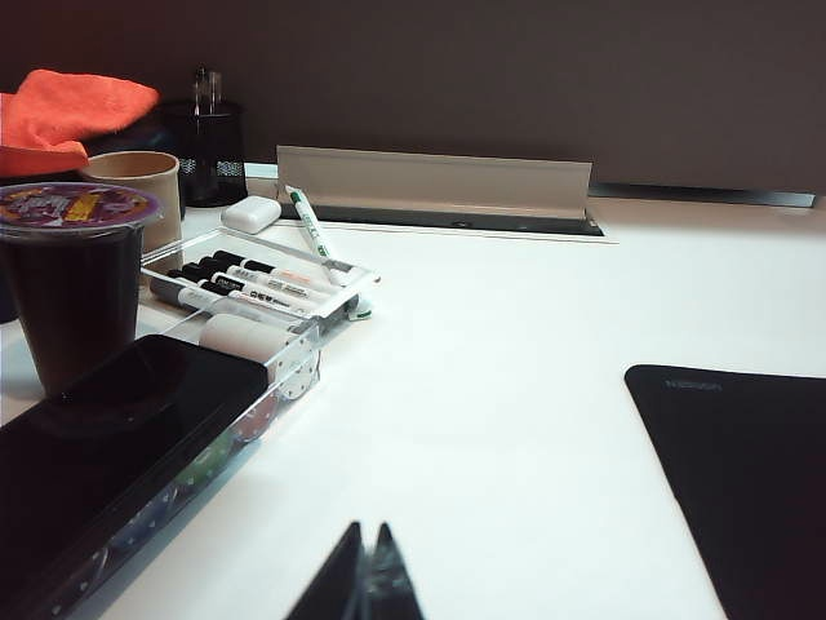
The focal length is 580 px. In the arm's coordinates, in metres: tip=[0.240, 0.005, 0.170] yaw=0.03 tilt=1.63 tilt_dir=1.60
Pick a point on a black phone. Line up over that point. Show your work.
Black phone: at (103, 425)
Going straight down, the gripper lands: below the picture
Error right in the picture ≈ -0.132 m
Error up in the picture ≈ 0.143 m
Picture right, in the arm's axes = (cos(yaw), sin(yaw)) = (cos(0.03), sin(0.03)) = (1.000, 0.030)
Picture up, in the arm's axes = (-sin(yaw), cos(yaw)) = (-0.030, 1.000)
Move = error right × picture right + error up × picture up = -0.132 × (1.000, 0.030) + 0.143 × (-0.030, 1.000) = (-0.136, 0.139) m
New position = tip + move = (0.240, 0.005) + (-0.136, 0.139) = (0.104, 0.144) m
Length of the move = √((-0.136)² + 0.139²) = 0.194 m
Lined up to begin with (within 0.02 m)? 0.194 ≥ 0.02, so no
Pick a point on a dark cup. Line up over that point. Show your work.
Dark cup: at (72, 284)
Going straight down, the gripper lands: below the picture
Error right in the picture ≈ -0.177 m
Error up in the picture ≈ 0.216 m
Picture right, in the arm's axes = (cos(yaw), sin(yaw)) = (cos(0.03), sin(0.03)) = (1.000, 0.030)
Picture up, in the arm's axes = (-sin(yaw), cos(yaw)) = (-0.030, 1.000)
Move = error right × picture right + error up × picture up = -0.177 × (1.000, 0.030) + 0.216 × (-0.030, 1.000) = (-0.183, 0.211) m
New position = tip + move = (0.240, 0.005) + (-0.183, 0.211) = (0.057, 0.216) m
Length of the move = √((-0.183)² + 0.211²) = 0.279 m
Lined up to begin with (within 0.02 m)? 0.279 ≥ 0.02, so no
